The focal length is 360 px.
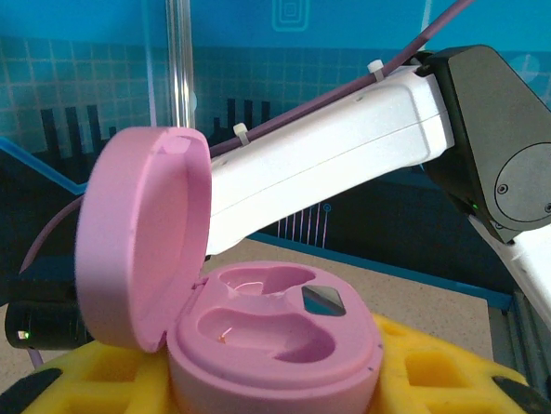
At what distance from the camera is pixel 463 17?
1.856 feet

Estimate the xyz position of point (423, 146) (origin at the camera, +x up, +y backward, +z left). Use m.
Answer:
(0.036, -0.213, -0.087)

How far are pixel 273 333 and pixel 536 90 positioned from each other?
0.67 meters

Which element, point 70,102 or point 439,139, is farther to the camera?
point 70,102

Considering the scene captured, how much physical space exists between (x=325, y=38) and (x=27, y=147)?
543 millimetres

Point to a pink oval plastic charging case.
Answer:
(269,353)

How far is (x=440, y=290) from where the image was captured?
0.65 m

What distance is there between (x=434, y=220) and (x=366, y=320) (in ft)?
2.20

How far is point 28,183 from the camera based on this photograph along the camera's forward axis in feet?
1.88

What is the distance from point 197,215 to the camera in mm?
94

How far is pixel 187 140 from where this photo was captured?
0.08m

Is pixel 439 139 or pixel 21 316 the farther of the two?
pixel 21 316

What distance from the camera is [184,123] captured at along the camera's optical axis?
838 mm

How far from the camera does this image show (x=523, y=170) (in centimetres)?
20.9

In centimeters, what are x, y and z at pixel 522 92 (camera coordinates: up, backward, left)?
(6.1, -19.3, -13.3)

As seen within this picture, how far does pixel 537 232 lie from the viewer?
0.24 m

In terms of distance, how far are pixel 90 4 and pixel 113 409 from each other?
0.73m
